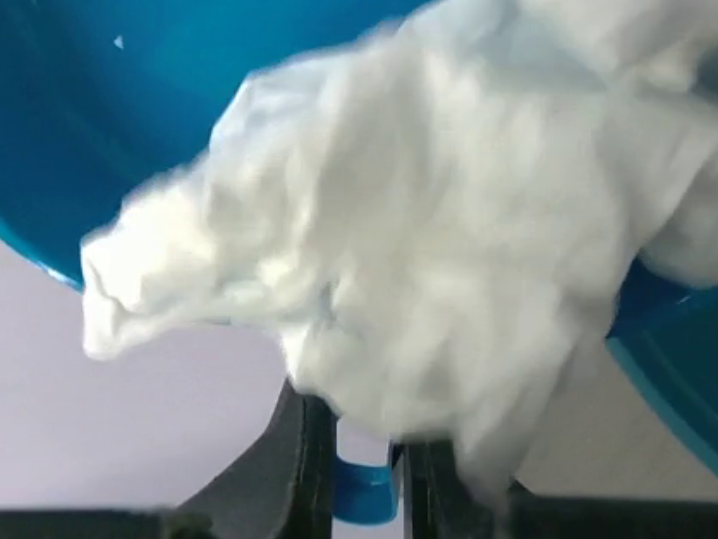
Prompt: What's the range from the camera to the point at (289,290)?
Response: The depth is 9.9 centimetres.

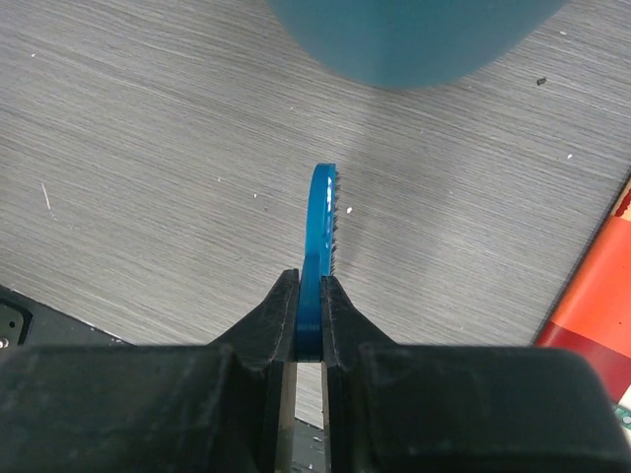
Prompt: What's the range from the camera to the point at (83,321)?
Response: The depth is 36.2 centimetres.

